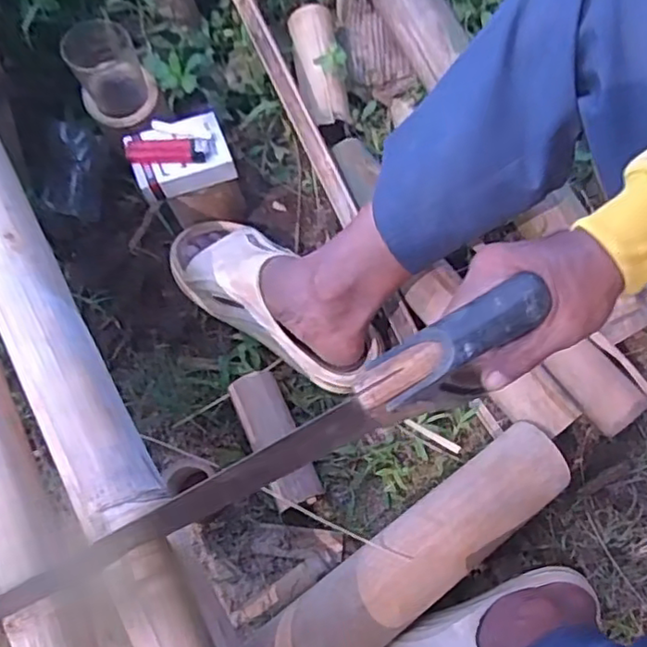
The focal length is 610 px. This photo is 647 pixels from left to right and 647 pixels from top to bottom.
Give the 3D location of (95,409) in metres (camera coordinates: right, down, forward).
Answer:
(-0.163, 0.068, 0.479)

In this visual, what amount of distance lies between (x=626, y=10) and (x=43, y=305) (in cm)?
47.2

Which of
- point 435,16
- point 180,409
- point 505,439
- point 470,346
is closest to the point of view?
point 470,346

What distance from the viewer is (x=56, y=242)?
0.819 meters

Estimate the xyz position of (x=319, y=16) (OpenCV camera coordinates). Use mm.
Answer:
(7, -351, 819)

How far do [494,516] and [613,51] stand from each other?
39.5 centimetres

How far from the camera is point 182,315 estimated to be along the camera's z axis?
2.575ft

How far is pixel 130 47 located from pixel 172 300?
10.41 inches

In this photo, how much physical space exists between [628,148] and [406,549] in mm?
380

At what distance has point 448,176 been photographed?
54.1 centimetres

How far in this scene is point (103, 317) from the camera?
0.784 metres

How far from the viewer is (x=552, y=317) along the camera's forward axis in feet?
1.120

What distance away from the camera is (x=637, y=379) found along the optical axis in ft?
2.039

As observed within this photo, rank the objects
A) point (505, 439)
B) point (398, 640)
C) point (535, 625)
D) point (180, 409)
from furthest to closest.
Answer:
point (180, 409), point (505, 439), point (398, 640), point (535, 625)

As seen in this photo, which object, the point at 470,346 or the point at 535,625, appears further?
the point at 535,625

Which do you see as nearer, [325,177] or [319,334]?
[319,334]

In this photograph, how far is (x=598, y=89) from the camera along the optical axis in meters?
0.456

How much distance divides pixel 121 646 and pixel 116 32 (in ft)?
2.112

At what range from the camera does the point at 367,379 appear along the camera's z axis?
35.6 centimetres

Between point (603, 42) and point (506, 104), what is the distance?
79 millimetres

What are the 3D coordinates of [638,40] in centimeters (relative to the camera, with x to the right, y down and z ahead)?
(22.3, -19.5, 44.3)

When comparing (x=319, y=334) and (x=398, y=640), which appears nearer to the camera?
(x=398, y=640)

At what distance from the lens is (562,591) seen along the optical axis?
1.720ft
